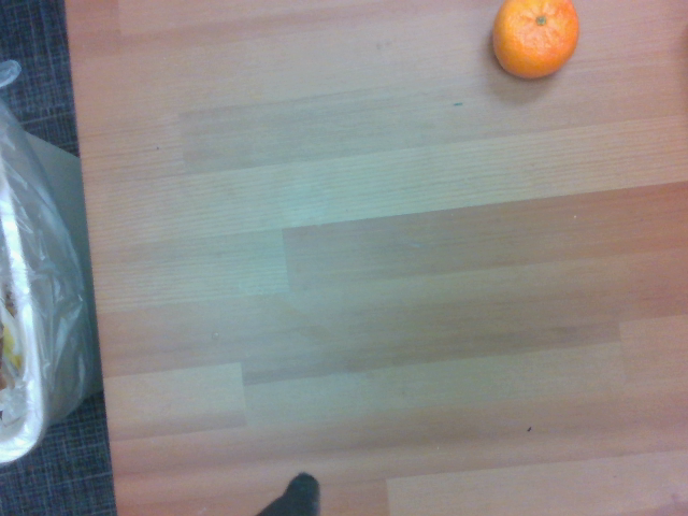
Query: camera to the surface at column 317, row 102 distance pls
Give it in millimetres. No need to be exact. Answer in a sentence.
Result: The picture puts the surface at column 317, row 102 at a depth of 477 mm.
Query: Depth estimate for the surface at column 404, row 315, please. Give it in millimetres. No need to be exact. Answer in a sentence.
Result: The distance between the lens and the surface at column 404, row 315 is 470 mm.
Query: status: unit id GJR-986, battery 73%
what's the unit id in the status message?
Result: the unit id is GJR-986.
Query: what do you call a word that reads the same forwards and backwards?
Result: a palindrome
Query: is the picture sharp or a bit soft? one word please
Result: soft
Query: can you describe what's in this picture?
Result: a wooden surface seen from above with a small orange citrus fruit near the top right, a bin with a clear plastic liner on the left, and a dark gripper tip at the bottom.
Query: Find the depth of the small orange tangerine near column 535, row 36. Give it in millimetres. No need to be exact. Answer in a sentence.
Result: The small orange tangerine near column 535, row 36 has a depth from the camera of 432 mm.
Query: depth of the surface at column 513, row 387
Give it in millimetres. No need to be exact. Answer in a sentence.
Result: The picture puts the surface at column 513, row 387 at a depth of 466 mm.
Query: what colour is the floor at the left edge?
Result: dark blue-grey
